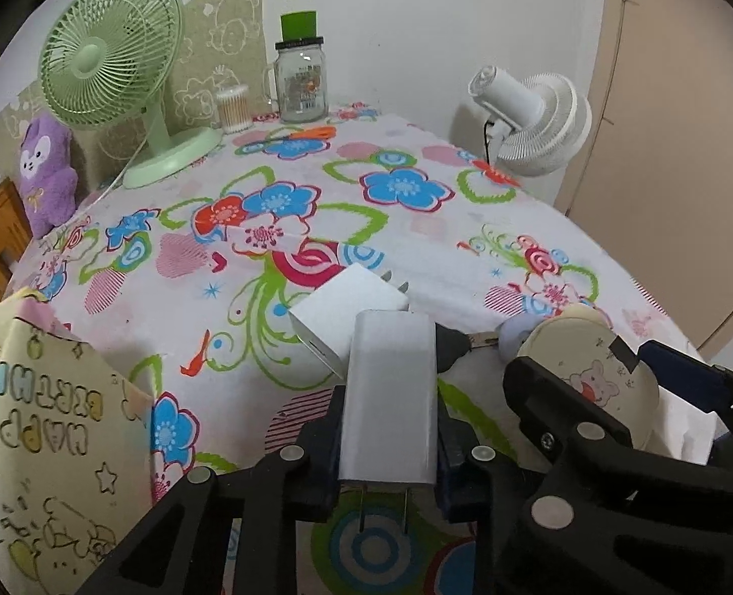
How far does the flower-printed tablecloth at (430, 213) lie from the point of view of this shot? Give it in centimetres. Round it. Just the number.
23
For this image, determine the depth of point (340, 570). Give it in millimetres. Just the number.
87
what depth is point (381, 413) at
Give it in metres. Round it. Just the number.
0.08
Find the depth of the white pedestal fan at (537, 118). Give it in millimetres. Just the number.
514
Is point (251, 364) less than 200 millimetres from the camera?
Yes.
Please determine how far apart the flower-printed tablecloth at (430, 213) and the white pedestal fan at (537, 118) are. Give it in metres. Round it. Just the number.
0.53
